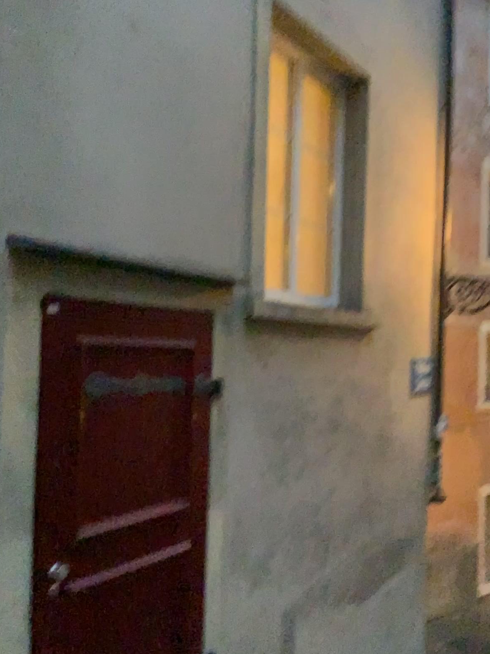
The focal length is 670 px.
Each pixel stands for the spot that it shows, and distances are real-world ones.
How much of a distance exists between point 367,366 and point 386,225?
3.32ft

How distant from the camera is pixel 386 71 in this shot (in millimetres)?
4573

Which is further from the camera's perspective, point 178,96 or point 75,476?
point 178,96

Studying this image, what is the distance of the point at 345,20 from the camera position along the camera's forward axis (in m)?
4.23

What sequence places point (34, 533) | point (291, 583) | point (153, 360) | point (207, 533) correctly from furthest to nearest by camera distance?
point (291, 583)
point (207, 533)
point (153, 360)
point (34, 533)

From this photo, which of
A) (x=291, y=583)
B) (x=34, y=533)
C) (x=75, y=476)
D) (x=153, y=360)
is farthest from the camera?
(x=291, y=583)

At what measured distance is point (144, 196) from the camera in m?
2.82

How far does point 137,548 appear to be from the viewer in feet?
8.92

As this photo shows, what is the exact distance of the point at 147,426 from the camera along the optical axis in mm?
2895

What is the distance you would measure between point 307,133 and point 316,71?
0.43 m

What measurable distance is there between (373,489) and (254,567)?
124 cm

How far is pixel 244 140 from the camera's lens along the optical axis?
3.37 meters

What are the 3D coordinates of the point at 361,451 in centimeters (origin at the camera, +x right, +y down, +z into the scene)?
(77, 82, 441)

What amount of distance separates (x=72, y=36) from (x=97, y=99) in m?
0.24

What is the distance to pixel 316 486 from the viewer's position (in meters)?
4.08

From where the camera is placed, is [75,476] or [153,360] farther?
[153,360]

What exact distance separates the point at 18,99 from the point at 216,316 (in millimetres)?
1419

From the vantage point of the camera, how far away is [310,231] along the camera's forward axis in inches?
181

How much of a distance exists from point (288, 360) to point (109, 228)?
158 centimetres

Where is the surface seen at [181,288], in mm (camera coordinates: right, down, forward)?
(-283, -174, 3003)

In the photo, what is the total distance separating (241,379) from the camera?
3.55 meters

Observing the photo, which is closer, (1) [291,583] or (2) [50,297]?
(2) [50,297]

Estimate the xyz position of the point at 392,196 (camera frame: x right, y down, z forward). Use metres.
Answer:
(1.04, -0.91, 4.68)
